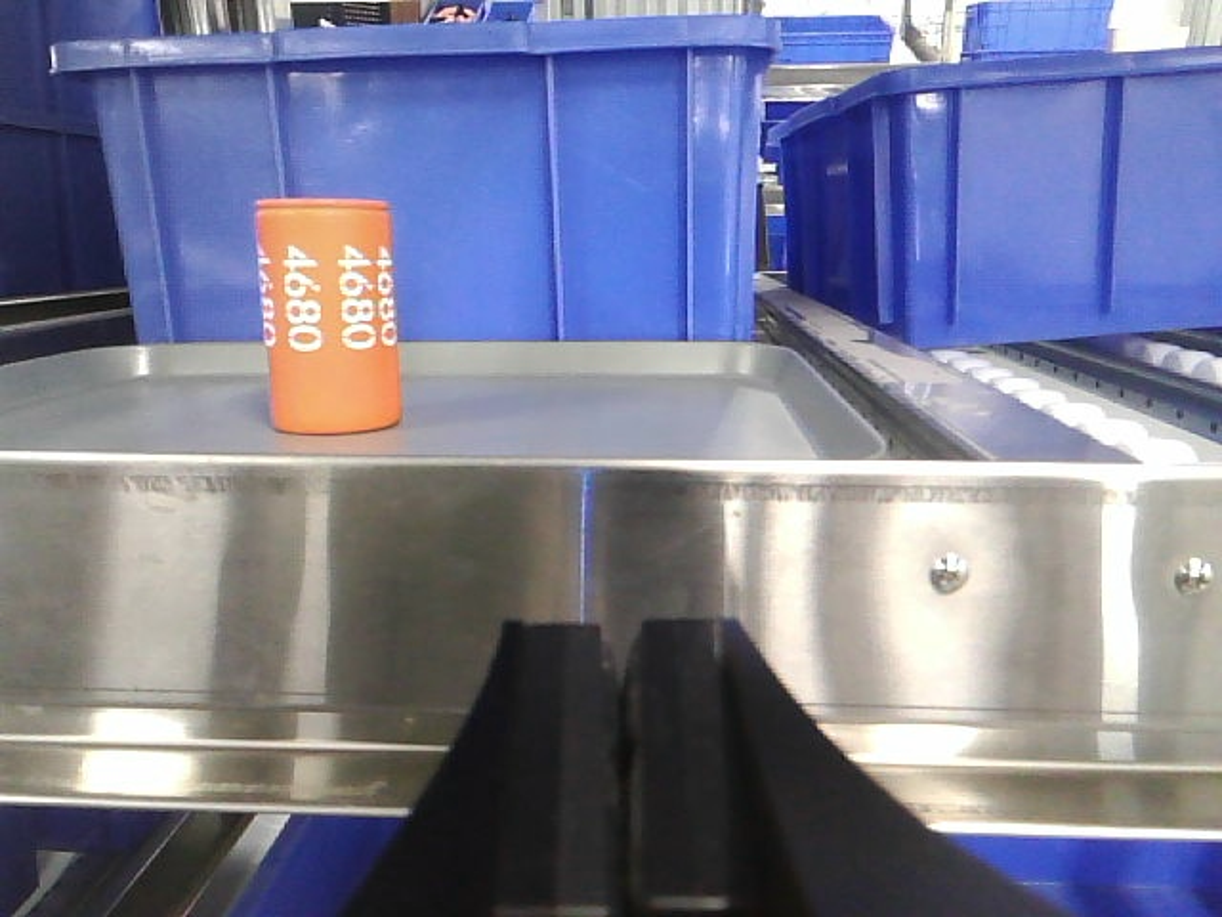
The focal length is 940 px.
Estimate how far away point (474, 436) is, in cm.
35.5
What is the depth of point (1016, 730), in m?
0.233
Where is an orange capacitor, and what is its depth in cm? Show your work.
Position in the image: (327, 316)
Opposite edges: (323, 200), (336, 434)
Size in the image = √((336 - 323)² + (434 - 200)²) = 234 px
Actual size ≈ 8.2 cm
Distance = focal length × actual size / size in the image = 940 × 8.2 / 234 = 32.9 cm
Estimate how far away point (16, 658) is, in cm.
24.4
